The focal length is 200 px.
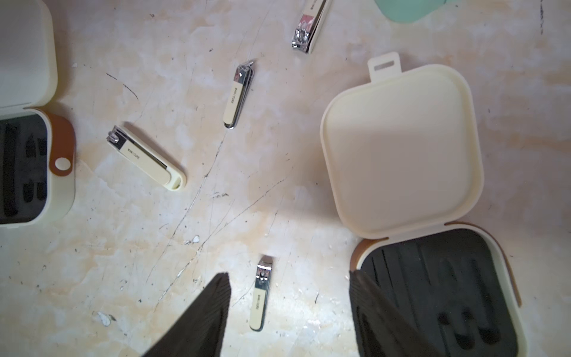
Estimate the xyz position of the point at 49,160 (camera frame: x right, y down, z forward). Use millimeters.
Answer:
(-225, -14, 190)

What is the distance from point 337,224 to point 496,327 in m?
0.137

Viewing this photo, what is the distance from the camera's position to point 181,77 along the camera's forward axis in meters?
0.209

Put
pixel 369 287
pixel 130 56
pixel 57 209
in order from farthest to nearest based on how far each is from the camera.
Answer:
1. pixel 130 56
2. pixel 57 209
3. pixel 369 287

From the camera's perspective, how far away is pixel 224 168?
0.195m

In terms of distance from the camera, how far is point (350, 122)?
18.3cm

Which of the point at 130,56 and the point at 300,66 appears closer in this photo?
the point at 300,66

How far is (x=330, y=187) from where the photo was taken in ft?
0.590

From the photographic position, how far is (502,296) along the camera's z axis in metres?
0.155

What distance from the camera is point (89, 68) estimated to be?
0.222m

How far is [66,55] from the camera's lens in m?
0.227

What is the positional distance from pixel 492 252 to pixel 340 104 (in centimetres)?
16.9

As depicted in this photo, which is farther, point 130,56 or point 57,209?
point 130,56

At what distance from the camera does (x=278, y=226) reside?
18.4 centimetres

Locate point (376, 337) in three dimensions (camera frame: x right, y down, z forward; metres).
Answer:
(0.030, 0.050, 0.067)

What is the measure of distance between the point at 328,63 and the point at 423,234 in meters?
0.164

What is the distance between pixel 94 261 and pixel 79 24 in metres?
0.247

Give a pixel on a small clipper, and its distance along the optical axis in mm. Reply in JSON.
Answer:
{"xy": [261, 297], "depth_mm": 174}
